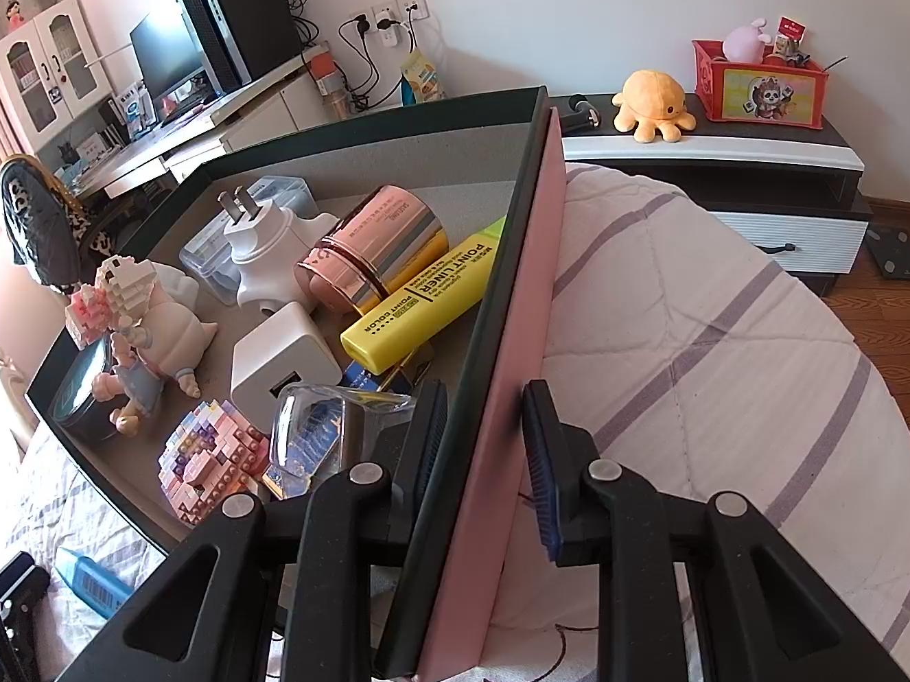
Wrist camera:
To widen the gap between the orange plush octopus and the rose-gold cylinder at pixel (392, 235) by moving only the rose-gold cylinder at pixel (392, 235), should it be shoved left or right in the image?
1. right
2. left
-> 2. left
Turn this picture through a full turn: is the red basket at pixel (765, 92) then on the left or right of it?
1. right
2. left
-> 1. right
The arm sets a ruler down so it separates the orange plush octopus from the rose-gold cylinder at pixel (392, 235). Which side of the ruler is the rose-gold cylinder at pixel (392, 235) on in the image, right or left?
1. left
2. right
-> 1. left
Suppose someone insists the orange plush octopus is not closer to the camera than the rose-gold cylinder at pixel (392, 235). Are they wrong or right?
1. wrong
2. right
-> 2. right
